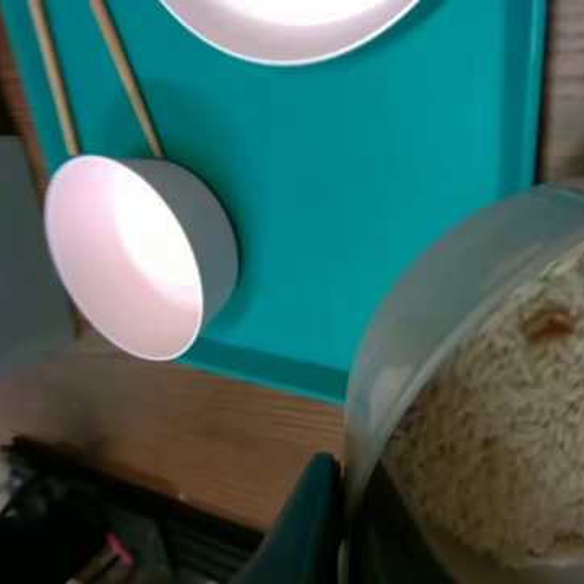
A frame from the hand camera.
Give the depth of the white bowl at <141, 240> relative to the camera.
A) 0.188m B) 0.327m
B
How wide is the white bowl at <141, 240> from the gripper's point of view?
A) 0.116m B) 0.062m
A
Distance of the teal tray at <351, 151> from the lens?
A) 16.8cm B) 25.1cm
B
